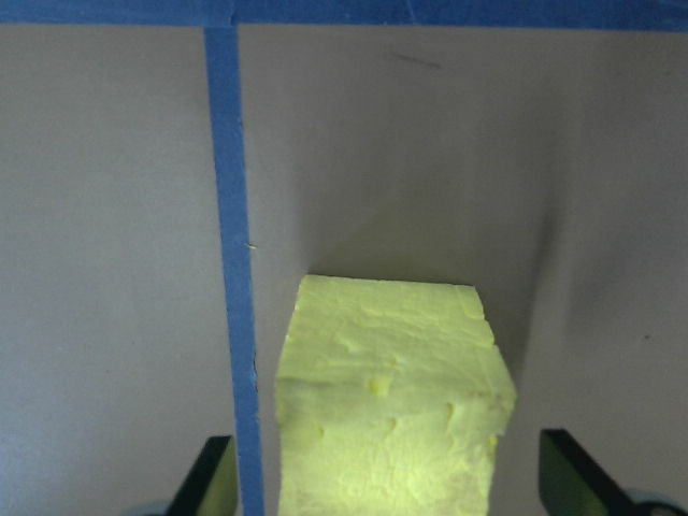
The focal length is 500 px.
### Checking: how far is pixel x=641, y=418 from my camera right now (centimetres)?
~19.9 centimetres

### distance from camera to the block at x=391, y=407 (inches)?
~5.0 inches

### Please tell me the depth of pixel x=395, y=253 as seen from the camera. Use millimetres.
~173 millimetres

